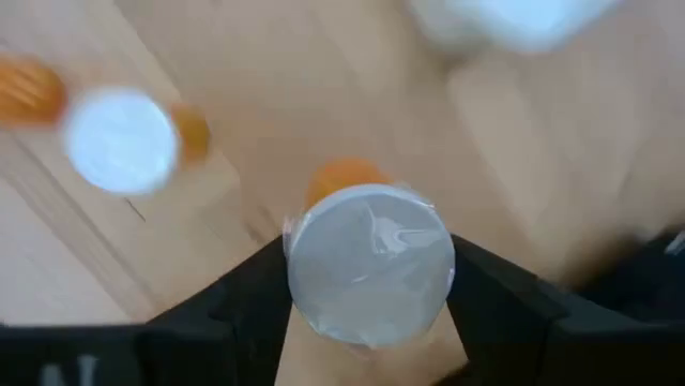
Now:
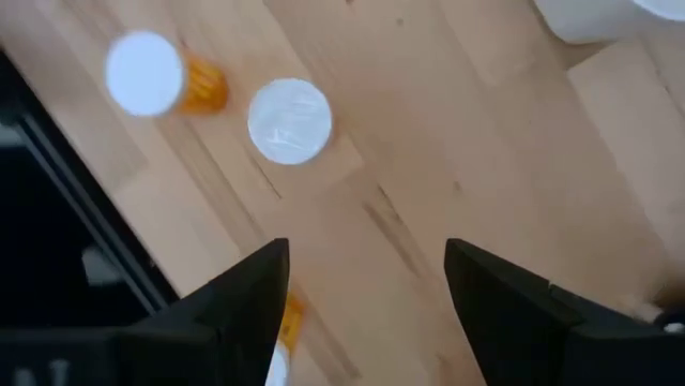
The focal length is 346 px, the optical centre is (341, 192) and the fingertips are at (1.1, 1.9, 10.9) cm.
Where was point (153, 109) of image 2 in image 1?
out of view
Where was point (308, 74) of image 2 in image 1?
[169, 81]
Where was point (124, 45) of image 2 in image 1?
out of view
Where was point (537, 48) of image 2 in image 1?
[417, 58]
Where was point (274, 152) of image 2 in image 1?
[104, 181]
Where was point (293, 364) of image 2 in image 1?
out of view
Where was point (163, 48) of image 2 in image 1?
out of view
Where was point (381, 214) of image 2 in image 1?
[264, 235]
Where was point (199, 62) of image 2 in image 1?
[26, 66]
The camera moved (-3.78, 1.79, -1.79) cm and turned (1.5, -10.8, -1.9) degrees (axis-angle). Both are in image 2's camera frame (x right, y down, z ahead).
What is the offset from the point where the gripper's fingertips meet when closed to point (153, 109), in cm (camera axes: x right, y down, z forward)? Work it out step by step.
In image 1: out of view, so can't triangulate
Estimated depth ≈ 18.8 cm
Right of the camera = (x - centre x) * depth / focal length = (153 - 341) * 18.8 / 346 = -10.2 cm
Down from the camera = (y - centre y) * depth / focal length = (109 - 192) * 18.8 / 346 = -4.5 cm
Offset = (right, down, depth) - fingertips = (-10.2, -4.5, 18.8) - (1.1, 1.9, 10.9) = (-11.3, -6.4, 7.9) cm
If I closed now, would that point be between the fingertips? no
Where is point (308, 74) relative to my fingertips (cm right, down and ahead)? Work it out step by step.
In image 1: (169, 81)
Lens distortion: small
With the camera's turn undone = (169, 81) rotated by (-1.5, 10.8, 1.9) degrees = (248, 94)
Shift in x = 248 - 308 = -60 px
Pixels from centre = 248 - 341 = -93 px
Depth = (focal length * move right - pixels from centre * move ahead) / shift = (346 * (-3.78) - (-93) * (-1.79)) / (-60) = (-1307.88 - 166.47) / (-60) = -1474.35 / (-60) = 24.6 cm
Right of the camera = (x - centre x) * depth / focal length = (308 - 341) * 24.6 / 346 = -2.3 cm
Down from the camera = (y - centre y) * depth / focal length = (74 - 192) * 24.6 / 346 = -8.4 cm
Offset = (right, down, depth) - fingertips = (-2.3, -8.4, 24.6) - (1.1, 1.9, 10.9) = (-3.4, -10.3, 13.7) cm
If I closed now, would that point be between the fingertips? no
